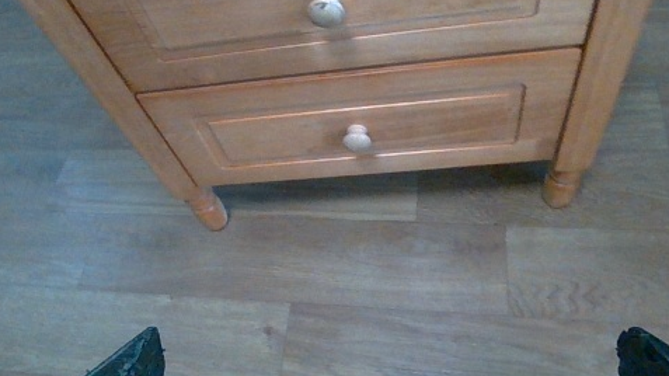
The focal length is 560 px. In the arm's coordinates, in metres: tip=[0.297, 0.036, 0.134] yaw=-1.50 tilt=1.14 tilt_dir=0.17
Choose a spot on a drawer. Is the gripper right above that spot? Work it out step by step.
Drawer: at (488, 110)
Spot straight below the gripper: below the picture
Offset right in the picture ≈ 0.071 m
Offset up in the picture ≈ 0.313 m
Picture right, in the arm's axes = (cos(yaw), sin(yaw)) = (cos(-1.50), sin(-1.50)) = (0.071, -0.997)
Picture up, in the arm's axes = (-sin(yaw), cos(yaw)) = (0.997, 0.071)
Move = offset right × picture right + offset up × picture up = 0.071 × (0.071, -0.997) + 0.313 × (0.997, 0.071) = (0.317, -0.049) m
Goal = tip + move = (0.297, 0.036) + (0.317, -0.049) = (0.614, -0.013) m
Distance to move = √(0.317² + (-0.049)²) = 0.321 m
Lined up (within 0.02 m)? 0.321 ≥ 0.02, so no
